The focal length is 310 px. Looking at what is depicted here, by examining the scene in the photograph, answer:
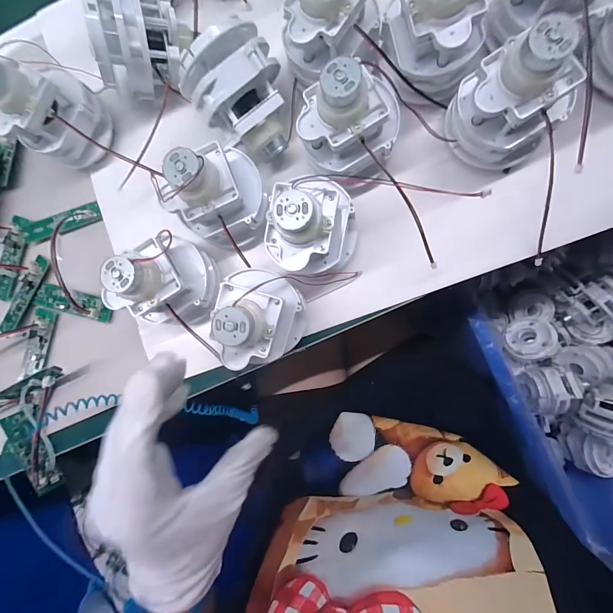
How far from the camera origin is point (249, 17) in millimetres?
279

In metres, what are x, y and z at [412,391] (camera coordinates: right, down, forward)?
(0.166, 0.134, 0.496)

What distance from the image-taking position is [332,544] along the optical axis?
22.4 centimetres

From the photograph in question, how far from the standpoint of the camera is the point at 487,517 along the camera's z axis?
20.9cm

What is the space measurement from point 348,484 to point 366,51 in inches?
13.78

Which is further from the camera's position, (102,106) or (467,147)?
(102,106)

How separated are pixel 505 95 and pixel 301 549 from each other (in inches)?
12.83

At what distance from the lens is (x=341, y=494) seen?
281mm

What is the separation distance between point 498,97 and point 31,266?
1.322 feet

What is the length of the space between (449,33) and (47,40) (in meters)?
0.37

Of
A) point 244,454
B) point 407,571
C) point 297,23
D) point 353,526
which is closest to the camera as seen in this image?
point 244,454

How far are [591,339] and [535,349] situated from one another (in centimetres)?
12.7

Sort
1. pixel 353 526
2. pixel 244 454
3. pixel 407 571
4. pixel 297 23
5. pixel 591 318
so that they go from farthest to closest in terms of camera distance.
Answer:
pixel 591 318 → pixel 353 526 → pixel 297 23 → pixel 407 571 → pixel 244 454

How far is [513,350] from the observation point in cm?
50.1

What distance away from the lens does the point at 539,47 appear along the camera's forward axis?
0.16 metres

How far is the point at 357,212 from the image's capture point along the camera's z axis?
26.3cm

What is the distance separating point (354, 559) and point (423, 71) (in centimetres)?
33.1

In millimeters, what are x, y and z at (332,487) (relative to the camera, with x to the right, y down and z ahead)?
(24, 166, 290)

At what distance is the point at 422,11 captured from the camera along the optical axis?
19.1 cm

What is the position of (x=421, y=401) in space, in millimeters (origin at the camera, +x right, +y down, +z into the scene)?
(182, 150, 497)

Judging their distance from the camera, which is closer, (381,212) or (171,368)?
(171,368)

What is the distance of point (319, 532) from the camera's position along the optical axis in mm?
238

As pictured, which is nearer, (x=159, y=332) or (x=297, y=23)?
(x=297, y=23)
